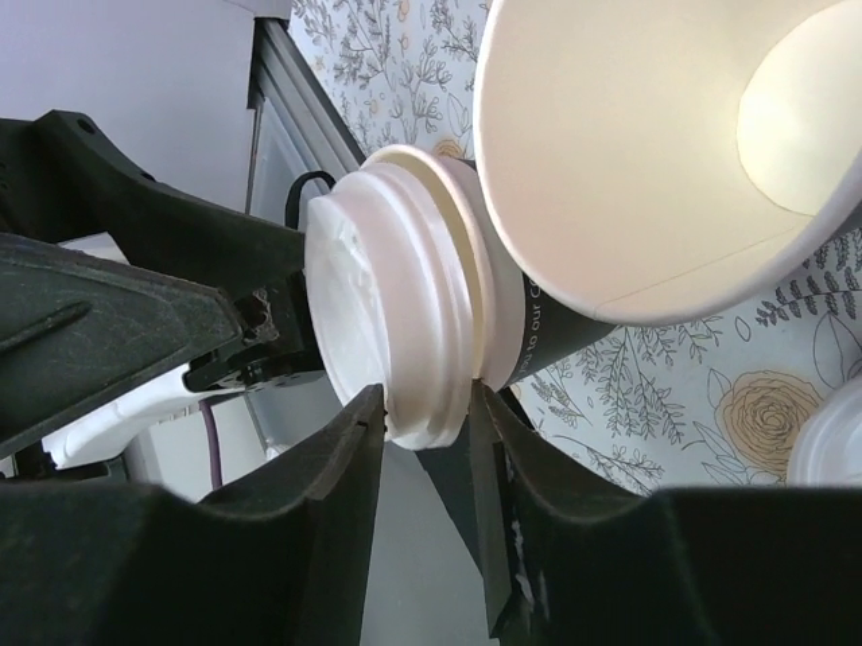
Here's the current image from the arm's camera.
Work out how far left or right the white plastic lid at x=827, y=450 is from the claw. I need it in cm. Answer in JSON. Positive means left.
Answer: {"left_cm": -12.4}
